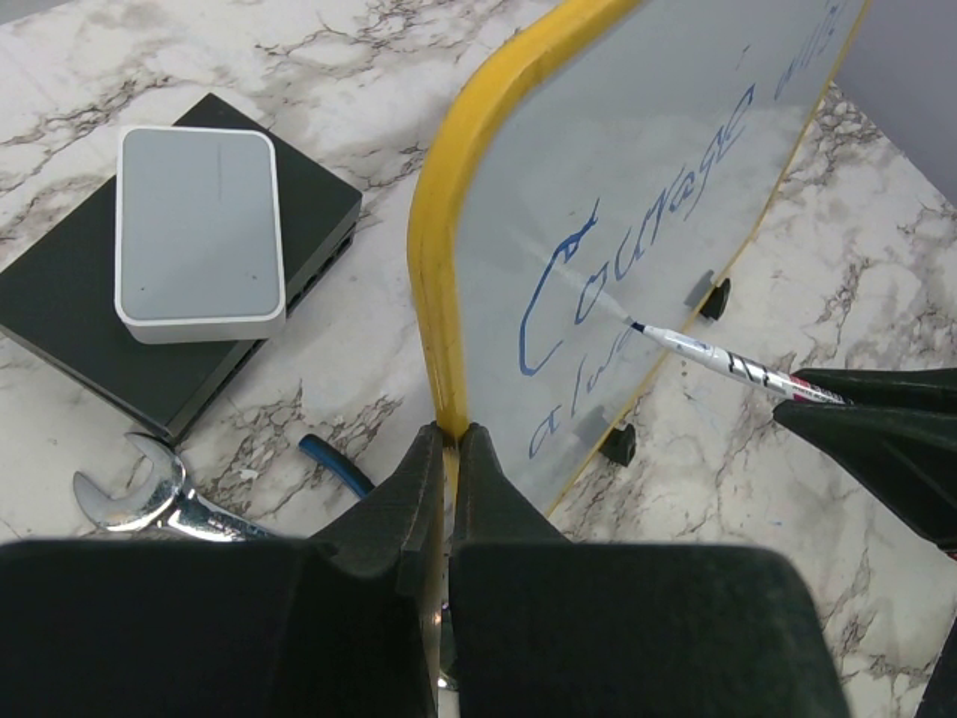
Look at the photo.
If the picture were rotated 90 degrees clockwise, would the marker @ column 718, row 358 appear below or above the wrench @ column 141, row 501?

below

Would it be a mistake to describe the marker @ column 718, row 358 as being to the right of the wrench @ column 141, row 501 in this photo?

no

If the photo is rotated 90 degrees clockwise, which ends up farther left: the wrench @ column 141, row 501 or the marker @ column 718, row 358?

the wrench

